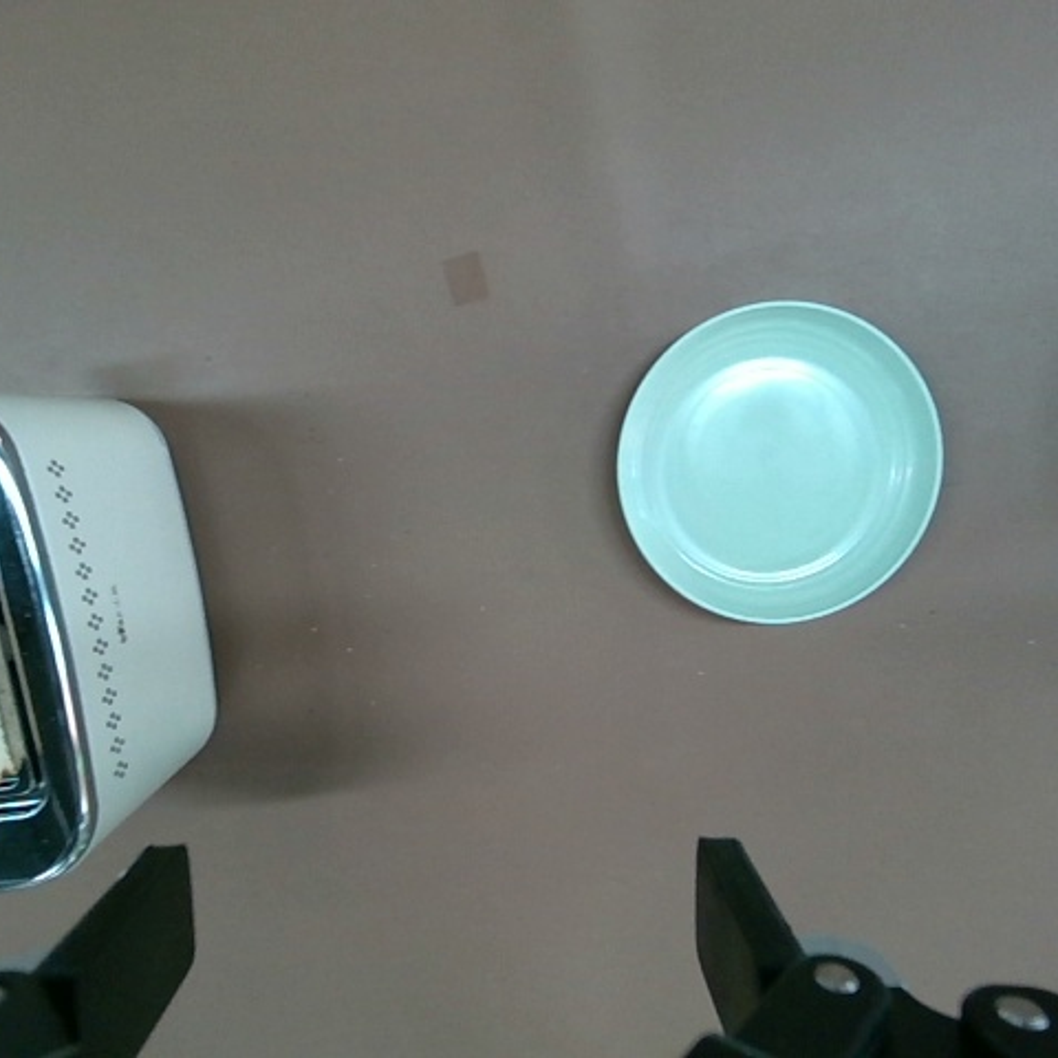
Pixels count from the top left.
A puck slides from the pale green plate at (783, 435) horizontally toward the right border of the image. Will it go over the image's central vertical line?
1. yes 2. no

2

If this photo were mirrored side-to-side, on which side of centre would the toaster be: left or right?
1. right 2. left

1

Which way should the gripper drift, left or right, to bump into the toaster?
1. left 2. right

1

